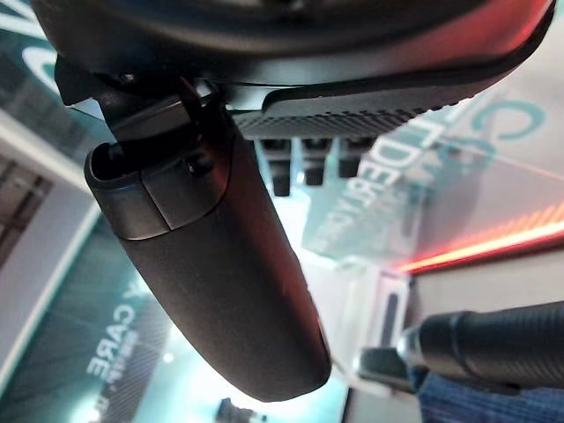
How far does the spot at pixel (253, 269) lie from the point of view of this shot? 6.6 centimeters
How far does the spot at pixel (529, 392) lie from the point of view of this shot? 15.8 centimeters
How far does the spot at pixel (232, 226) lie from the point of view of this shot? 6.1 centimeters
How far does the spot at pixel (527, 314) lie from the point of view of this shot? 10.1 centimeters
